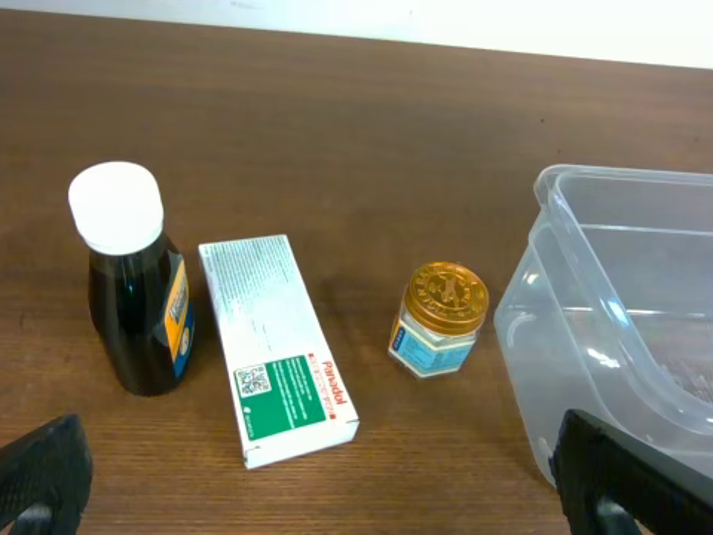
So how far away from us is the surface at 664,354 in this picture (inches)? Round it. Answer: 12 in from the camera.
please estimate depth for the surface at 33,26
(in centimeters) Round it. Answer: Looks like 48 cm.
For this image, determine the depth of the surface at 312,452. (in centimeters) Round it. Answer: 22 cm, roughly.
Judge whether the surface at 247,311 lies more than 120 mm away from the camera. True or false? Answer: true
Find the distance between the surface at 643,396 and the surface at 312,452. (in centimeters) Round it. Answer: That's roughly 14 cm.
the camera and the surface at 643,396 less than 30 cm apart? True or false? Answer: true
